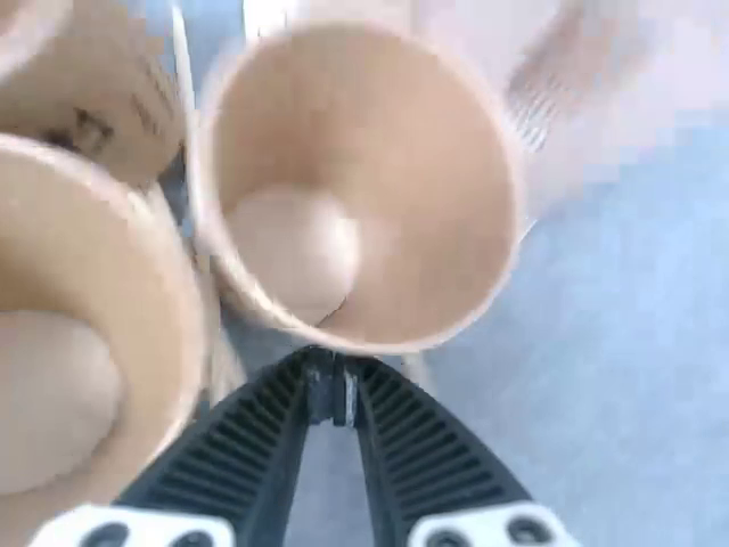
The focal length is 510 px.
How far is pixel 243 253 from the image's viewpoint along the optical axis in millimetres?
184

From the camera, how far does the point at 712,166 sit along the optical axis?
0.262 meters

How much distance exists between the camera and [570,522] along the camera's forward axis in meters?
0.198

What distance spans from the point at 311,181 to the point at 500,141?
83 mm

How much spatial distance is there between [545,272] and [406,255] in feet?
0.260

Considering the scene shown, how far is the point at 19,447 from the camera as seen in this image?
15.1 centimetres

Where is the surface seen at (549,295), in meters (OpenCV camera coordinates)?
(0.073, 0.009, 0.218)

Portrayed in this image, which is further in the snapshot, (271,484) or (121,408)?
(121,408)

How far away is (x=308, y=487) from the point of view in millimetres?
173

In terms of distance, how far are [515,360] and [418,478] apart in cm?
12.8

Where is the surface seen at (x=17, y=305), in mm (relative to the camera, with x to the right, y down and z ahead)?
(-110, 10, 157)

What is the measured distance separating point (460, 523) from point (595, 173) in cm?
20.4

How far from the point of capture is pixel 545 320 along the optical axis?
0.705 ft

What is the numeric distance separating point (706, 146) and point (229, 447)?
27.7 cm

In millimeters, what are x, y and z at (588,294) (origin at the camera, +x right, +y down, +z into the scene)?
(92, 9, 224)

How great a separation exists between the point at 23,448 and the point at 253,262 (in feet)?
0.290

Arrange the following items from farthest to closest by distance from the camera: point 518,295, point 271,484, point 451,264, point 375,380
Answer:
point 518,295 > point 451,264 > point 375,380 > point 271,484

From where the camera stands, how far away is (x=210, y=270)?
179 mm

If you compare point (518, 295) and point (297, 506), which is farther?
point (518, 295)

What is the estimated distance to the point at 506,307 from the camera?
211 millimetres

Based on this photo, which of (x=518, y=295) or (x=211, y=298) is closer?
(x=211, y=298)

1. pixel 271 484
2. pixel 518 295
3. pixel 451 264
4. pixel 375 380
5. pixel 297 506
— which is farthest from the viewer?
pixel 518 295

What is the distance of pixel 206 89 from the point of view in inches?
7.66
